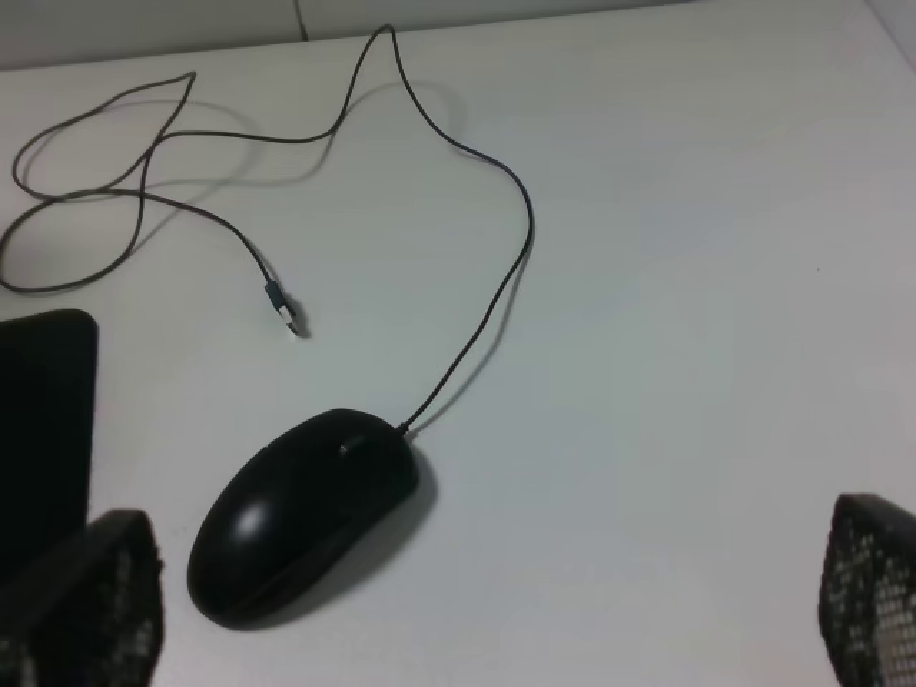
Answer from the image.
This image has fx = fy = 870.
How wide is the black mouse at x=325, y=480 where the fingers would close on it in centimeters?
5.7 centimeters
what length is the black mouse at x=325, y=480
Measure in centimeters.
11.1 centimeters
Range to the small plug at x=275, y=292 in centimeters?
47.7 centimeters
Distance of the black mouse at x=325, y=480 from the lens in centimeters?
37.7 centimeters
